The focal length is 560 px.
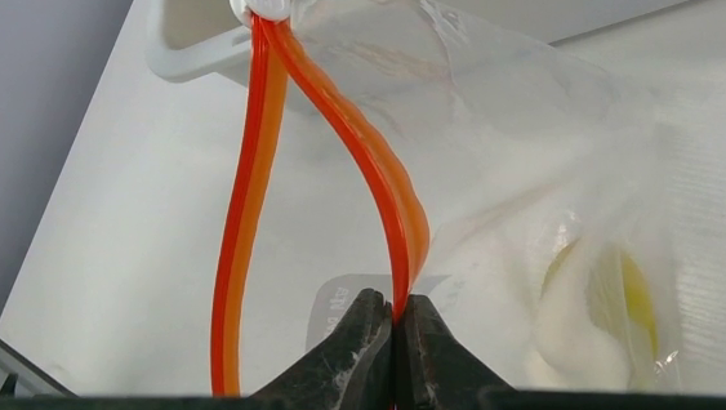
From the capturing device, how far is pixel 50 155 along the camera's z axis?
0.73 meters

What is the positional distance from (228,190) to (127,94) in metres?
0.24

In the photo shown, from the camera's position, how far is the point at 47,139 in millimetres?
725

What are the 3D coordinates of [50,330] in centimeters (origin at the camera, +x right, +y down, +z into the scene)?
(-34.5, 14.0, 63.3)

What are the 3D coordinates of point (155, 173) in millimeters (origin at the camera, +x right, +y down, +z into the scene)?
(-222, -33, 617)

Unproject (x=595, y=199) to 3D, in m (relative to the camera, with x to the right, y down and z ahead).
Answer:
(0.155, -0.004, 0.360)

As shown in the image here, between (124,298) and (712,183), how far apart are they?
53.7 centimetres

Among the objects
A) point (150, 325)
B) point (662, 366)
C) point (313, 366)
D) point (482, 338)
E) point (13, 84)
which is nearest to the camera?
point (313, 366)

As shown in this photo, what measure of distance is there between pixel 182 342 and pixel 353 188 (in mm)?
219

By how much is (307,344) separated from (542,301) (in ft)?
0.64

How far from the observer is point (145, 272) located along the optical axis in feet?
1.90

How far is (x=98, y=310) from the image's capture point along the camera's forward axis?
0.60 metres

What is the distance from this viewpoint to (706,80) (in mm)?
347

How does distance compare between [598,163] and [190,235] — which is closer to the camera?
[598,163]

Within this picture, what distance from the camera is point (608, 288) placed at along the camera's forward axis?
33.8cm

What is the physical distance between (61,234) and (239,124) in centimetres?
28.0

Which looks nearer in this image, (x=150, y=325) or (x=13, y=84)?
(x=150, y=325)

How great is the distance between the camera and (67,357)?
0.60m

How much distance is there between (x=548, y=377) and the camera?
0.34 m

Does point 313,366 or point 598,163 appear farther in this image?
point 598,163

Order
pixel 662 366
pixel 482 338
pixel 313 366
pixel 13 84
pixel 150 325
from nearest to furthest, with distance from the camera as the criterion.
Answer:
pixel 313 366 → pixel 662 366 → pixel 482 338 → pixel 150 325 → pixel 13 84

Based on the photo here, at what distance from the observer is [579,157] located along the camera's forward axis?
1.220 feet

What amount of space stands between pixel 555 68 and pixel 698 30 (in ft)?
0.31
